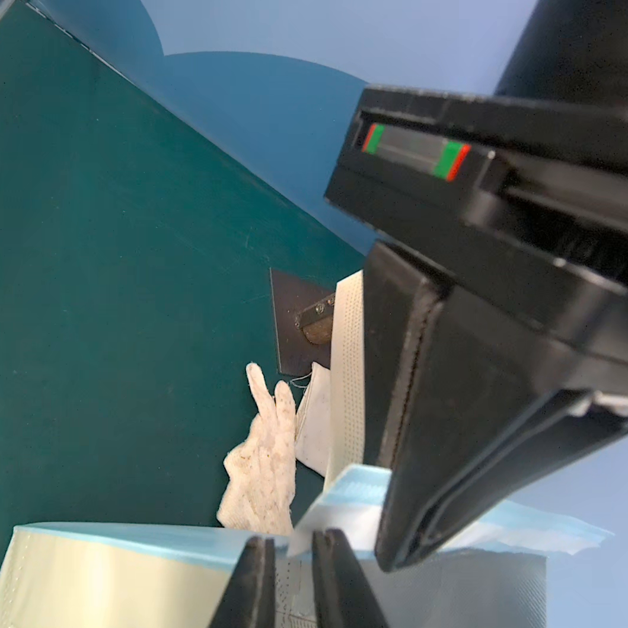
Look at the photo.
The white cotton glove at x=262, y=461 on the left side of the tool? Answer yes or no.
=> Yes
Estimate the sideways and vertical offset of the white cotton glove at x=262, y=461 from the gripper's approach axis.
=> To line the gripper up with the white cotton glove at x=262, y=461 in its own frame, it should move 30 millimeters left and 219 millimeters down.
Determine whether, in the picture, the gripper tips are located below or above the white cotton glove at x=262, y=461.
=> In the picture, the gripper tips are below the white cotton glove at x=262, y=461.
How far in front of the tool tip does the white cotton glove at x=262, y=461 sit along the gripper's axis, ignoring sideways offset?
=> Measured along the approach axis, the fingertips are short of the white cotton glove at x=262, y=461 by 272 millimeters.
